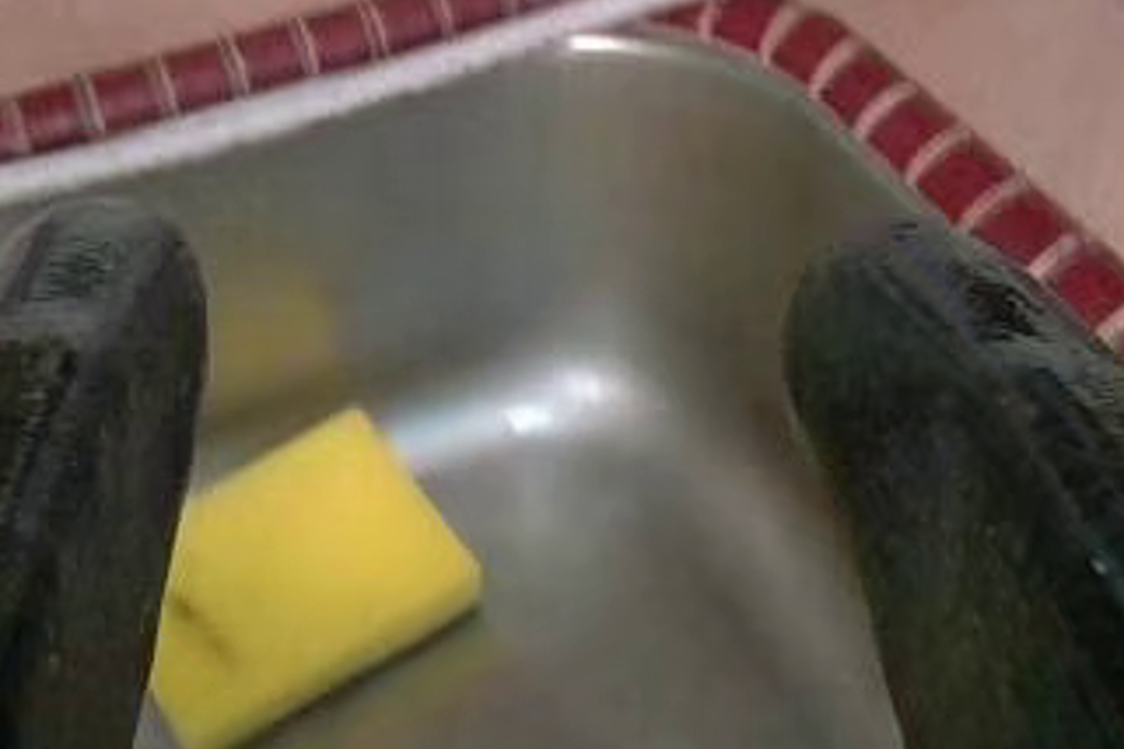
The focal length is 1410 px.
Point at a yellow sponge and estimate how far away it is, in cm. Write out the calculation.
Location: (306, 572)
Opposite edges: (227, 477), (346, 683)
Size in pixels = √((346 - 227)² + (683 - 477)²) = 238 px
True size ≈ 6.8 cm
Depth = focal length × true size / size in pixels = 1410 × 6.8 / 238 = 40.3 cm
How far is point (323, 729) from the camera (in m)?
0.39
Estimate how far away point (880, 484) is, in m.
0.09
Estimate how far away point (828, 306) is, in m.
0.10
